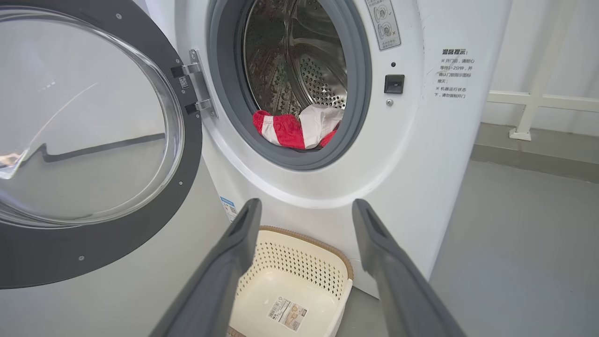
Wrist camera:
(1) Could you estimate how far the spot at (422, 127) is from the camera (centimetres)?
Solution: 26.1 cm.
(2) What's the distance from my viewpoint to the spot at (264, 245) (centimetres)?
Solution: 56.6 cm.
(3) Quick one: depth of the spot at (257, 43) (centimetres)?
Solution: 51.0 cm.
